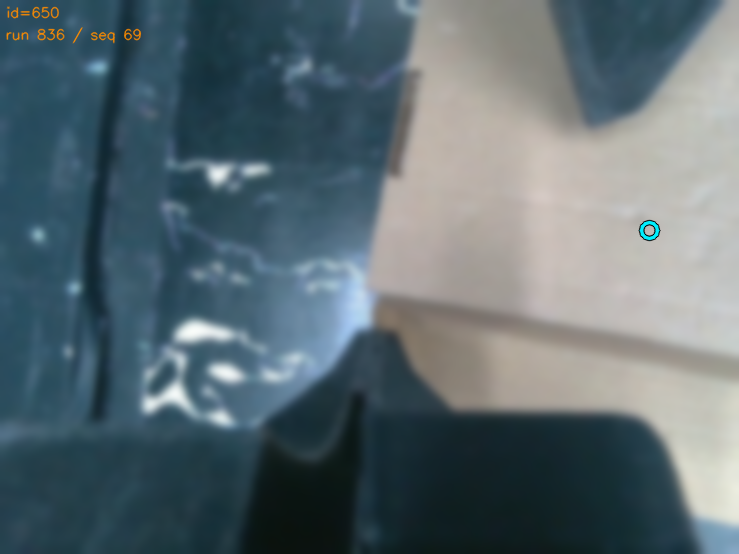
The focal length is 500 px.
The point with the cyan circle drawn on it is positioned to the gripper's right.
